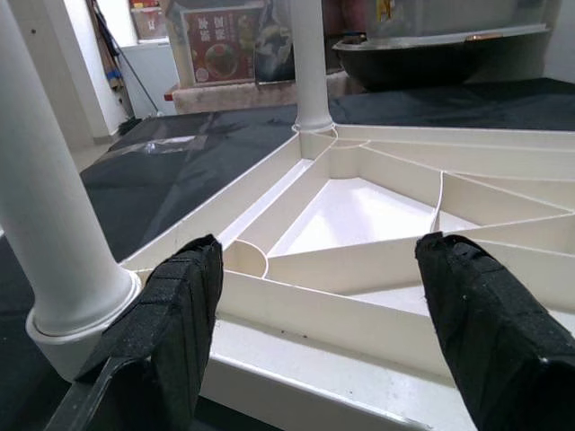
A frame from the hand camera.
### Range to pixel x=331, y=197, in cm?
~32.9cm.

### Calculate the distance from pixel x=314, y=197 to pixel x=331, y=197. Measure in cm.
~1.7cm.

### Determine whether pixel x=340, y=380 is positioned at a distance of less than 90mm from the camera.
No.

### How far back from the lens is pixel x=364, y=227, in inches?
~10.9in.

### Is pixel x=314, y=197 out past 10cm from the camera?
Yes.

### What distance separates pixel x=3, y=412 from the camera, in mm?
~183mm.

